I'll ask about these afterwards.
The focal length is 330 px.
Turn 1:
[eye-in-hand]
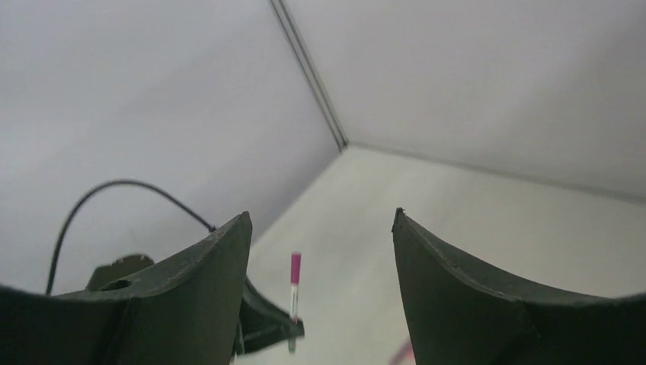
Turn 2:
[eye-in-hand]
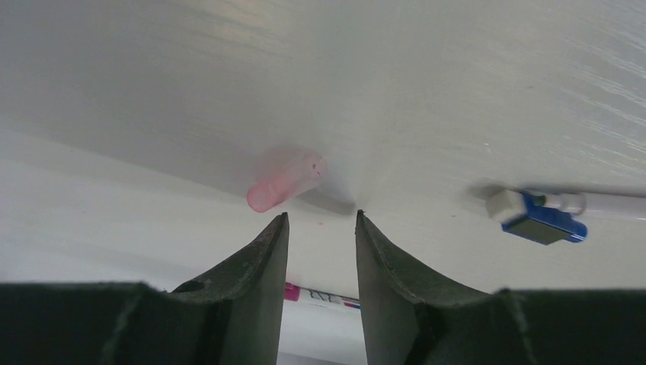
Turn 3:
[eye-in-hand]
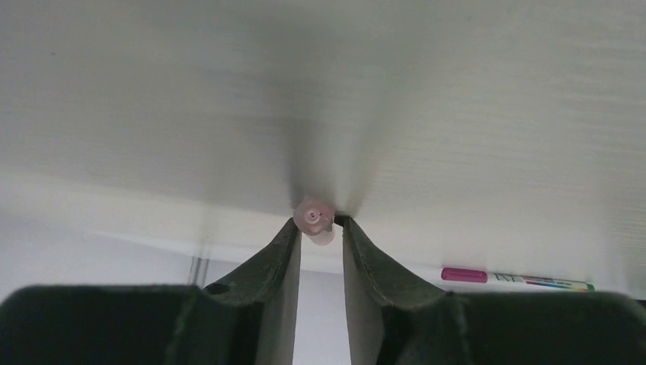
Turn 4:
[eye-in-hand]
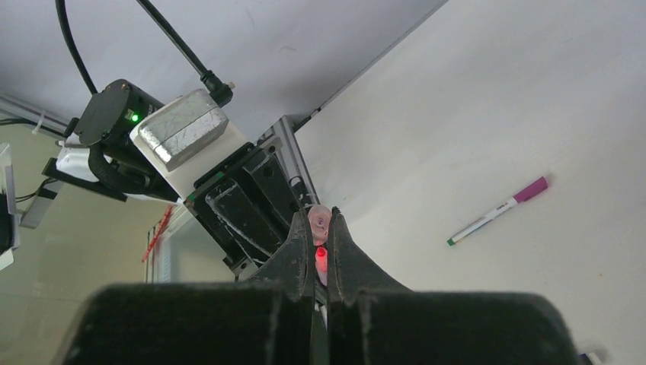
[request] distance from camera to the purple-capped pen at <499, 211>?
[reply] ~41 centimeters
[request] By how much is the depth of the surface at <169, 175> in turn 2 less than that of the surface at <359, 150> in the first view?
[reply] 84 centimeters
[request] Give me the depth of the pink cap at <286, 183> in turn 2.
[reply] ~14 centimeters
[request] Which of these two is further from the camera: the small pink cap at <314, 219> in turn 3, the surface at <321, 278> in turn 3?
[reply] the surface at <321, 278> in turn 3
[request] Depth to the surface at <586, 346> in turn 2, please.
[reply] ~3 centimeters
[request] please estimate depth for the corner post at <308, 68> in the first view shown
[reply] ~92 centimeters
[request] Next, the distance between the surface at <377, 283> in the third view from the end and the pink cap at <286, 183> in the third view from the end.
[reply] ~7 centimeters
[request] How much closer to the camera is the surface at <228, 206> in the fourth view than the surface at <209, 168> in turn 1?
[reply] 60 centimeters
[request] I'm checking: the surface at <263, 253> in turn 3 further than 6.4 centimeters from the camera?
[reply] yes
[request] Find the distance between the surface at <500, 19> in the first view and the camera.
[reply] ~52 centimeters
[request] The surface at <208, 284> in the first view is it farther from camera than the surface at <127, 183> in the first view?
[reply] no
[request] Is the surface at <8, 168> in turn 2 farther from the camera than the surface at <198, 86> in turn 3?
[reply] yes
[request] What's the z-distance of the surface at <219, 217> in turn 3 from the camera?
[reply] ~17 centimeters
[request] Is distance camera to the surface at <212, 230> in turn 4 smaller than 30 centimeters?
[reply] yes
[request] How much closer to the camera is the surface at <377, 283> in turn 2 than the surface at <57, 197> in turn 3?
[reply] 9 centimeters
